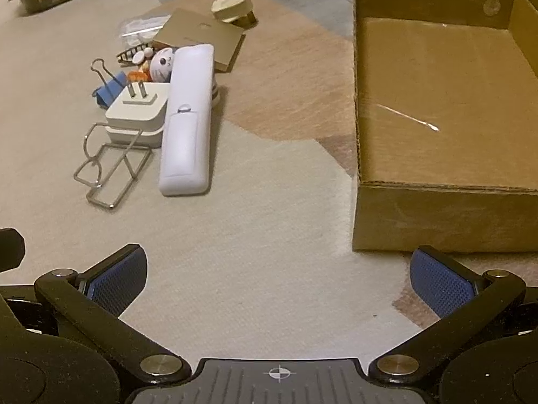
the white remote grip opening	3.7 centimetres
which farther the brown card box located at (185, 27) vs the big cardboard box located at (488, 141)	the brown card box
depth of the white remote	29.3 centimetres
